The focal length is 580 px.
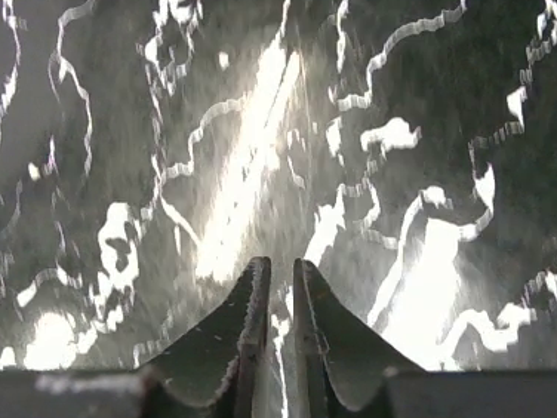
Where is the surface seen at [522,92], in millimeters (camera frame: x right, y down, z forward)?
(92, -44, 215)

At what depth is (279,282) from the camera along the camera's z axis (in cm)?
27.0

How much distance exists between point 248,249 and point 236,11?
107 millimetres

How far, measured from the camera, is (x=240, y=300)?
11.8 cm

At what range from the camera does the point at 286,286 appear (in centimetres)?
26.9

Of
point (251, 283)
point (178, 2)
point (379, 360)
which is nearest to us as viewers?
point (379, 360)

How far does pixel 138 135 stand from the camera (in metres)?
0.280

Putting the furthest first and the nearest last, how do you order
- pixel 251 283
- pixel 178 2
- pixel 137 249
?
pixel 137 249, pixel 178 2, pixel 251 283

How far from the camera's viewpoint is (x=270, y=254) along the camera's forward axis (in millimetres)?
268

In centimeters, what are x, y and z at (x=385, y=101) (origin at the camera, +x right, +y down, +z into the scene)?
(4.4, -4.4, 23.5)

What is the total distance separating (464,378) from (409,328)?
22.1 cm

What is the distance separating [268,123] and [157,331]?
0.125 m

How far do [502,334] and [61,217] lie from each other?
22.4 centimetres

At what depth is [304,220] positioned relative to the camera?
0.258 meters

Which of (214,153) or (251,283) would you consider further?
(214,153)

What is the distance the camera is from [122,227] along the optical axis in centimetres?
29.5

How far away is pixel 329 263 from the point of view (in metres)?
0.258

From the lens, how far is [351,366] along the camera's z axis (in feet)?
0.270

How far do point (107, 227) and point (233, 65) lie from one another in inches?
4.26

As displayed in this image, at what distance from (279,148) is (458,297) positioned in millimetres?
99

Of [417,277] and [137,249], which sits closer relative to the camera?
[417,277]

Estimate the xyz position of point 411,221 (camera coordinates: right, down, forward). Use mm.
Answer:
(55, 5, 241)

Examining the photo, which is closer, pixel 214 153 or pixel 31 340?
pixel 214 153
